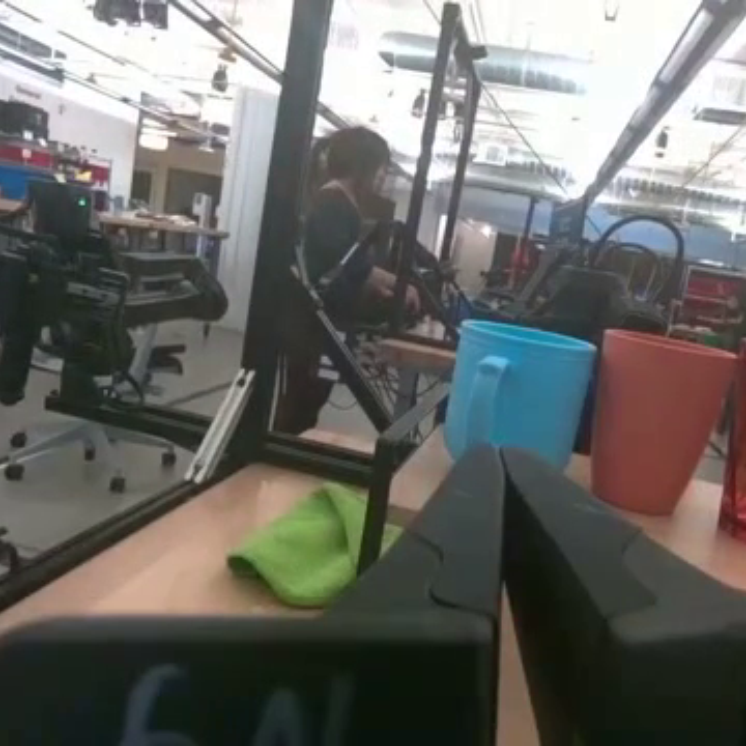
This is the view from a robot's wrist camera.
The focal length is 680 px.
Operator: If someone said the light-blue mug at (521,365) is to the right of the cup at (664,376) in this photo, would they be wrong?
Robot: yes
Operator: A curtain drawn across the picture starting from the left side would cover which first, the cup at (664,376) or the light-blue mug at (521,365)?
Robot: the light-blue mug
